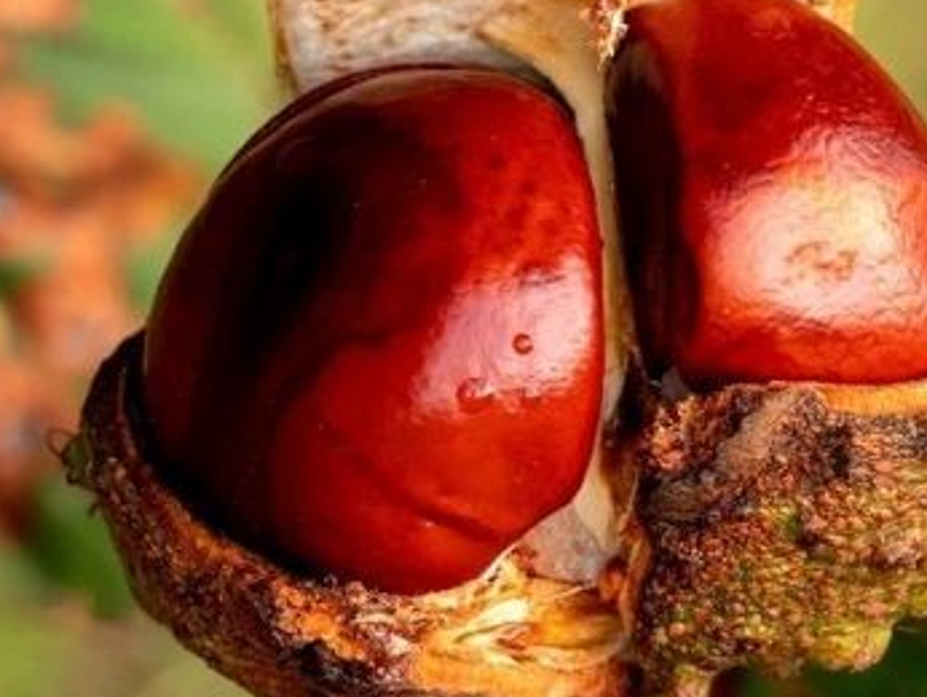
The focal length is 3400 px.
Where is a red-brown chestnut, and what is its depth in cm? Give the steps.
Location: (387, 328)
Opposite edges: (301, 564), (483, 71)
Apparent span = √((483 − 301)² + (564 − 71)²) = 526 px
Actual span ≈ 3.1 cm
Depth = focal length × actual span / apparent span = 3400 × 3.1 / 526 = 20.0 cm
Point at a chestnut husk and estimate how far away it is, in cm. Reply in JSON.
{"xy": [671, 470], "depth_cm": 19.9}
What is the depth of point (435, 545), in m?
0.199
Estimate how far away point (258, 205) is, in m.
0.200
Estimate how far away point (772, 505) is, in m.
0.197
